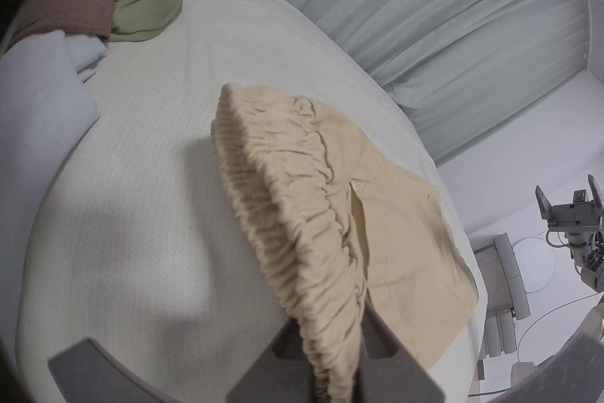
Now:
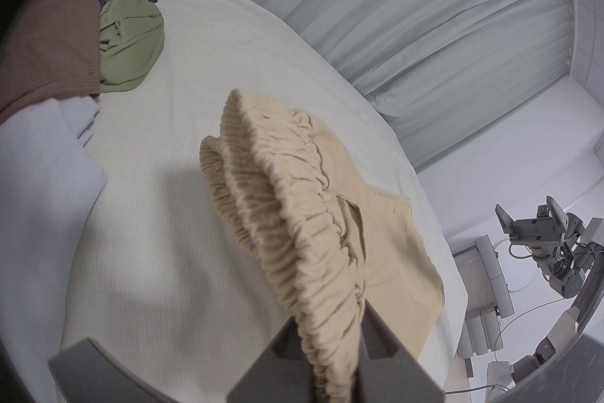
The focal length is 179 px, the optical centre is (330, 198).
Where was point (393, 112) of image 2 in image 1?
[411, 104]
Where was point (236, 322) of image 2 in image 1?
[255, 317]
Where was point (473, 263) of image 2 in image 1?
[489, 263]
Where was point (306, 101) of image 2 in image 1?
[330, 77]
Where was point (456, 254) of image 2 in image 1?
[475, 252]
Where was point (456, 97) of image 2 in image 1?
[475, 89]
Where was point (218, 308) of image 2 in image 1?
[230, 295]
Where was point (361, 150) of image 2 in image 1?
[387, 133]
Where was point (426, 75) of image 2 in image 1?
[445, 66]
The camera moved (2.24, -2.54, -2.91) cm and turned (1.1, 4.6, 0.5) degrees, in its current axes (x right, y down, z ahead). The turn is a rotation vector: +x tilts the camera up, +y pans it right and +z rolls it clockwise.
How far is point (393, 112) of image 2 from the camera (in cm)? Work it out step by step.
Match in image 1: (411, 104)
Lens distortion: too large to triangulate
Depth: about 132.5 cm
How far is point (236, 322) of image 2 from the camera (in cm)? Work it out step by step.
Match in image 1: (255, 317)
Lens distortion: too large to triangulate
Depth: about 9.1 cm
